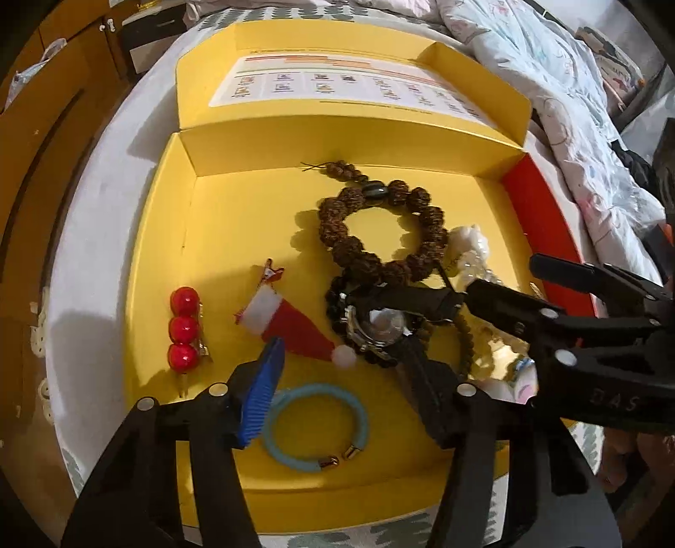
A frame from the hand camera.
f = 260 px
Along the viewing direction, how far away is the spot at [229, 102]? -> 163 mm.
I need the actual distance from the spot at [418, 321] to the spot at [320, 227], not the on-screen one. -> 86 mm.
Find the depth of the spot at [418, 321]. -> 156 mm.
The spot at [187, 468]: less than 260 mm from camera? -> Yes.
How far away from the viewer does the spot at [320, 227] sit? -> 165 mm.
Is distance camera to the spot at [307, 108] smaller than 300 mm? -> Yes.
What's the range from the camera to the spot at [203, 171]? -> 188 mm.
